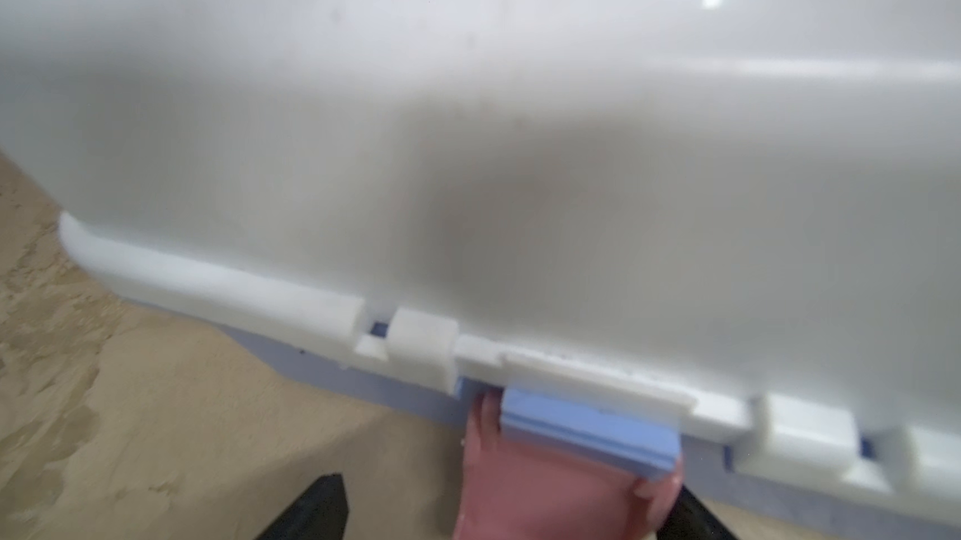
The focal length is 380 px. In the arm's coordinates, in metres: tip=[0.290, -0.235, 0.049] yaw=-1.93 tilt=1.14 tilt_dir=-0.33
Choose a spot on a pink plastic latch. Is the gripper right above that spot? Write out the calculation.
Pink plastic latch: at (555, 520)
Spot straight below the gripper: (492, 501)
Offset right in the picture ~ 0.015 m
Offset up in the picture ~ -0.005 m
Picture right, in the arm's axes = (cos(yaw), sin(yaw)) = (cos(-1.93), sin(-1.93)) = (-0.352, -0.936)
Picture up, in the arm's axes = (-sin(yaw), cos(yaw)) = (0.936, -0.352)
Move = offset right * picture right + offset up * picture up = 0.015 * (-0.352, -0.936) + (-0.005) * (0.936, -0.352) = (-0.010, -0.012) m
Target = tip + move = (0.290, -0.235) + (-0.010, -0.012) = (0.280, -0.247) m
Distance to move = sqrt((-0.010)**2 + (-0.012)**2) = 0.016 m
Lined up (within 0.02 m)? 0.016 < 0.02, so yes
